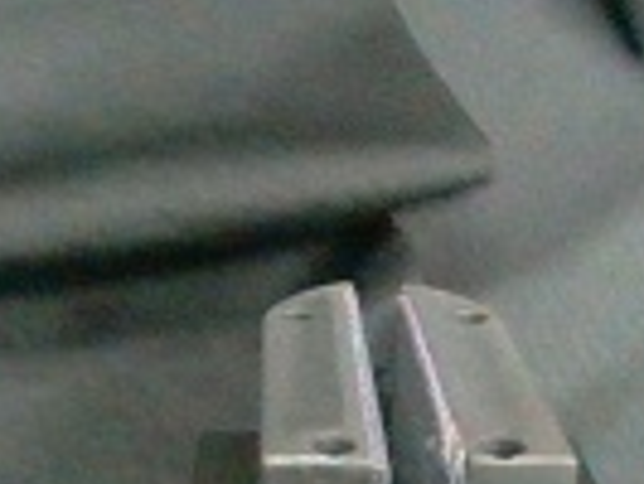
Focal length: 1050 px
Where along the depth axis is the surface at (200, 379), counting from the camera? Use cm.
About 12.2 cm.
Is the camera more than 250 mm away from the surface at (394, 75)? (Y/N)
N
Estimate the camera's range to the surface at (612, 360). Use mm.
Approximately 152 mm.
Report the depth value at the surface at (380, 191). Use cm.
Depth: 15.2 cm.
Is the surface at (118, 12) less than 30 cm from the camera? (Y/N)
Y
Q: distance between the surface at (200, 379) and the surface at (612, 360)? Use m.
roughly 0.063 m
